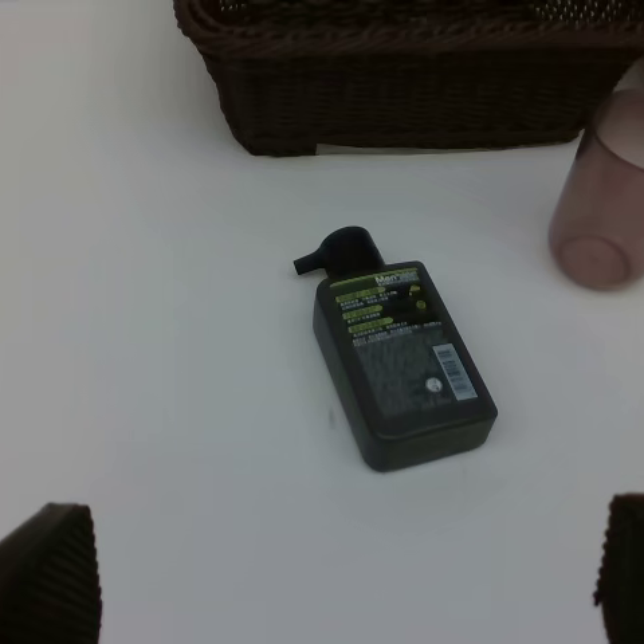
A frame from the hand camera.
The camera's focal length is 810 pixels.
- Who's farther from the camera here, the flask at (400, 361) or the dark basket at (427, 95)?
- I'd go with the dark basket.
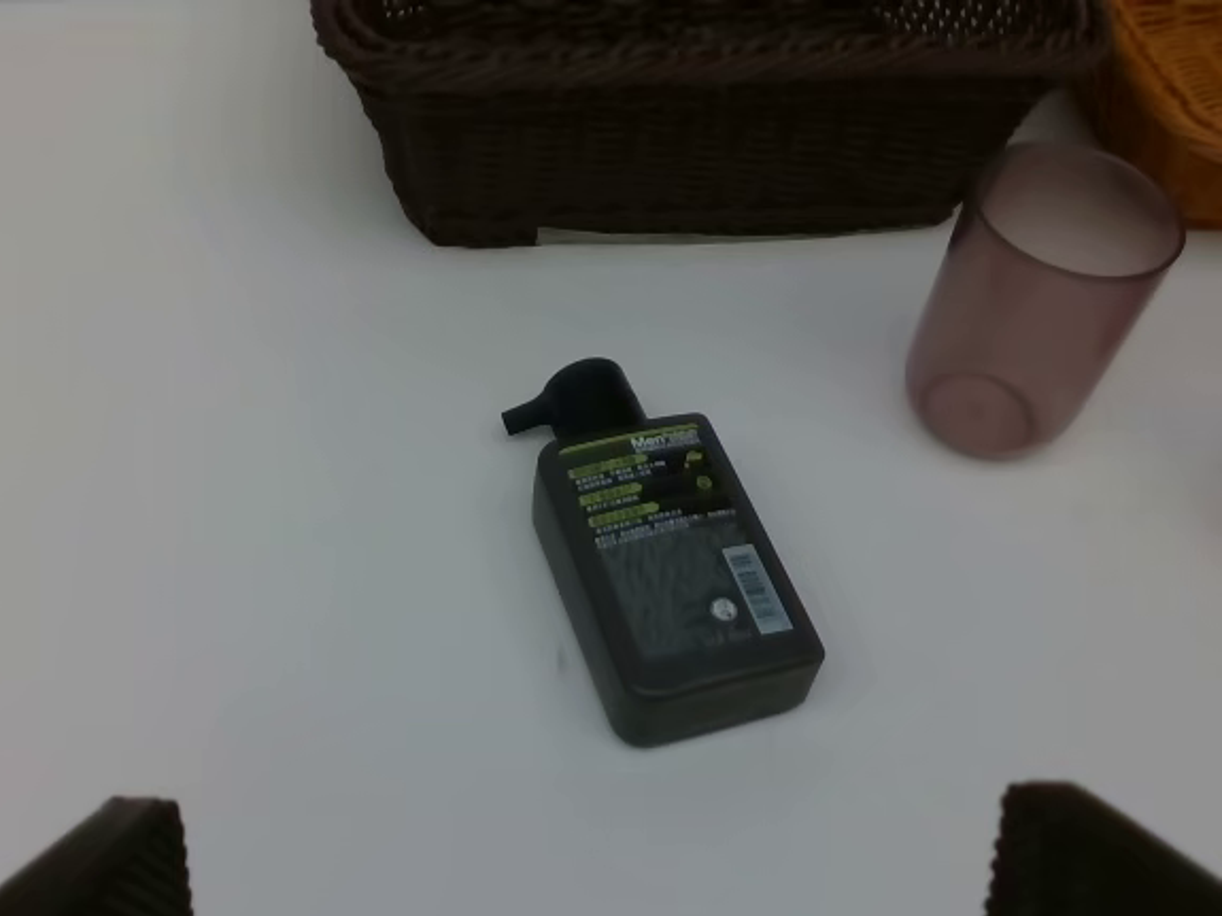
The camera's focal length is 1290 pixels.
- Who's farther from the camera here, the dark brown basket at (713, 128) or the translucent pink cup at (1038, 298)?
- I'd go with the dark brown basket.
